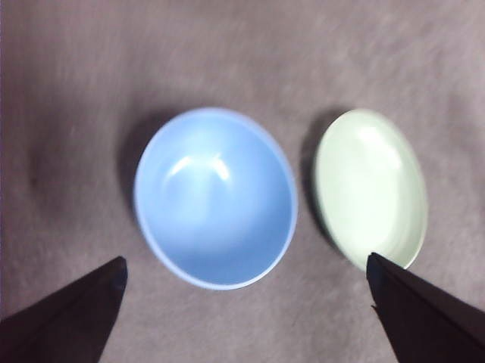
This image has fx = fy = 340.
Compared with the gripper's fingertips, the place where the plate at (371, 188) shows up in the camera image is higher.
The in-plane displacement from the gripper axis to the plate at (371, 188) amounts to 15.7 cm right and 9.1 cm down.
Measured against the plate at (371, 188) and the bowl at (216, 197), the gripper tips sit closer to the bowl.
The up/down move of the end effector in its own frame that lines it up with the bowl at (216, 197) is 5.2 cm down.
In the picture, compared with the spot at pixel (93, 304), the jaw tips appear higher.
